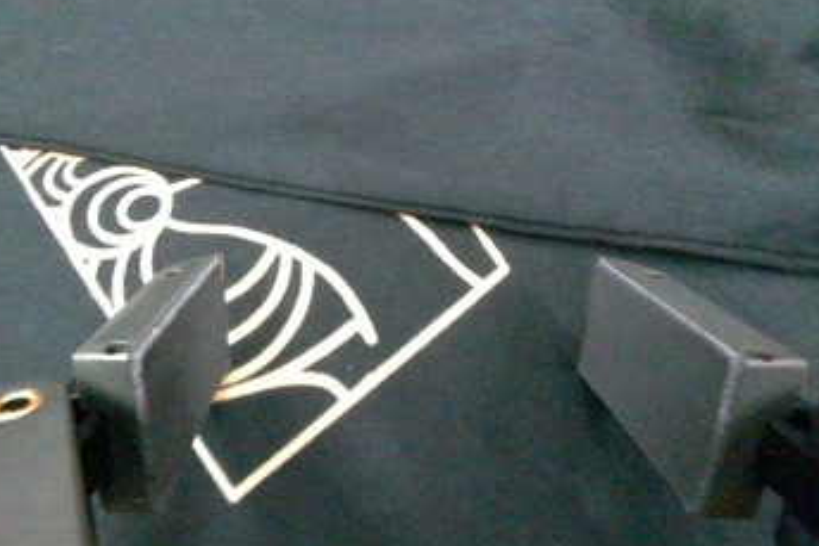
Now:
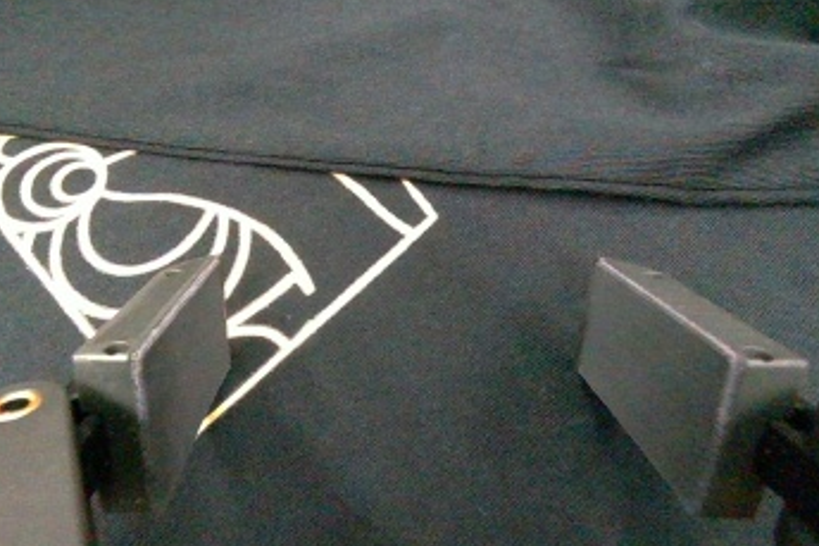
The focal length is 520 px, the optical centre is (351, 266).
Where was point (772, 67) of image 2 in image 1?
out of view
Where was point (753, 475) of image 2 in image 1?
on the gripper
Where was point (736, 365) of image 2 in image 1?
on the gripper
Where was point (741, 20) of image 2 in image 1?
out of view
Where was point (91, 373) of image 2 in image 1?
on the gripper
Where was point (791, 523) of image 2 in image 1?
on the gripper
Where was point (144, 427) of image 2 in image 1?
on the gripper
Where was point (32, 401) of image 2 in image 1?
on the gripper
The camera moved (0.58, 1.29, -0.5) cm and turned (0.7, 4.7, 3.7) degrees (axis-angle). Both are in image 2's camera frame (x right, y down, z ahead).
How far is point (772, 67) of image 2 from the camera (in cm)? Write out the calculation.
Match in image 1: out of view, so can't triangulate
Depth ≈ 12.0 cm
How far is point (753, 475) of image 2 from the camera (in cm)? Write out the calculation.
Match in image 1: it moves with the camera, so can't triangulate
Depth ≈ 6.2 cm
